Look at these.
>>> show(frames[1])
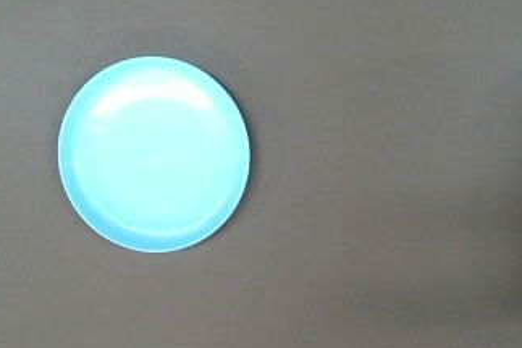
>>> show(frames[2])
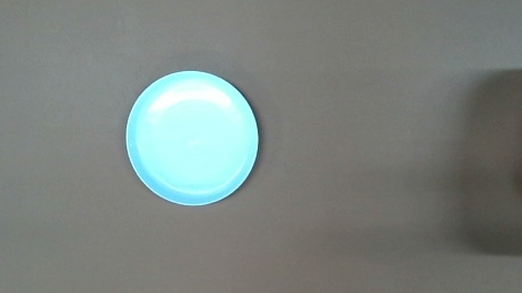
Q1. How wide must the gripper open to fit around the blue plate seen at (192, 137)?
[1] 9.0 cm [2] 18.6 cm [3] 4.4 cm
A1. [2]

